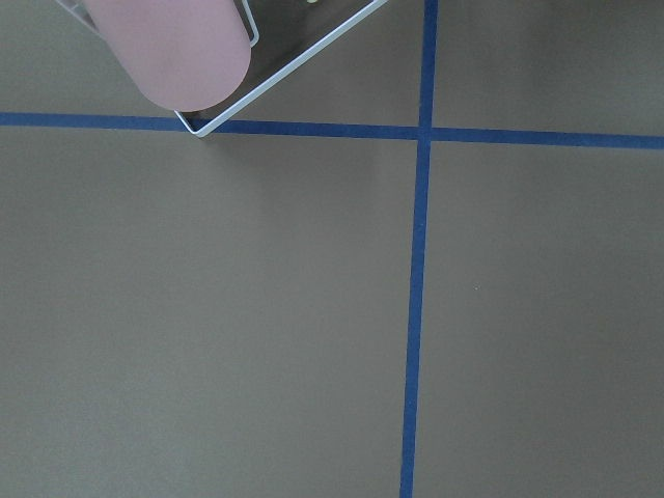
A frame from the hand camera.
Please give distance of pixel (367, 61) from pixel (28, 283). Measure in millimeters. ~310 millimeters
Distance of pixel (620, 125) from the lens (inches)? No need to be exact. ~14 inches
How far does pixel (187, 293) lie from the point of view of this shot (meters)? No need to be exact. ~0.37 meters
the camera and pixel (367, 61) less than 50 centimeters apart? Yes
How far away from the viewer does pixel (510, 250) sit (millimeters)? ~361 millimeters
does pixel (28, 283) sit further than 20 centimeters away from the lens Yes
